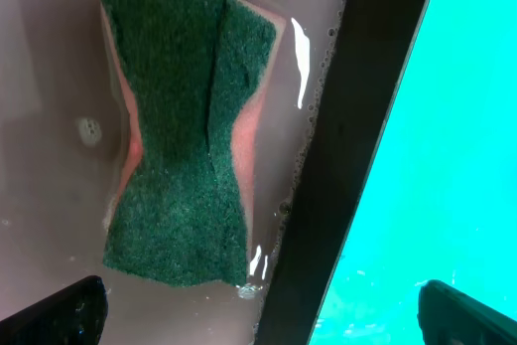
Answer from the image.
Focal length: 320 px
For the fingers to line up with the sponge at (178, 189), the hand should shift 1 in to the left.
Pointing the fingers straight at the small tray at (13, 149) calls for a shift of 4 in to the left and 1 in up.
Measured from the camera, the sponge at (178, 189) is 4 in away.
